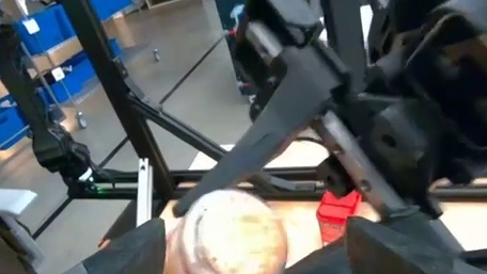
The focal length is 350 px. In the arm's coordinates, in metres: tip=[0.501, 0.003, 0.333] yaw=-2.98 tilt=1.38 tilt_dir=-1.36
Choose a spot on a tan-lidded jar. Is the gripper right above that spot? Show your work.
Tan-lidded jar: pixel (226, 242)
Going straight down, the gripper lands at: (253, 232)
Offset right in the picture ≈ -0.009 m
Offset up in the picture ≈ -0.003 m
Picture right, in the arm's axes = (cos(yaw), sin(yaw)) = (cos(-2.98), sin(-2.98)) = (-0.987, -0.161)
Picture up, in the arm's axes = (-sin(yaw), cos(yaw)) = (0.161, -0.987)
Move = offset right × picture right + offset up × picture up = -0.009 × (-0.987, -0.161) + (-0.003) × (0.161, -0.987) = (0.008, 0.004) m
New position = tip + move = (0.501, 0.003) + (0.008, 0.004) = (0.509, 0.007) m
Length of the move = √(0.008² + 0.004²) = 0.009 m
Lined up (within 0.02 m)? 0.009 < 0.02, so yes
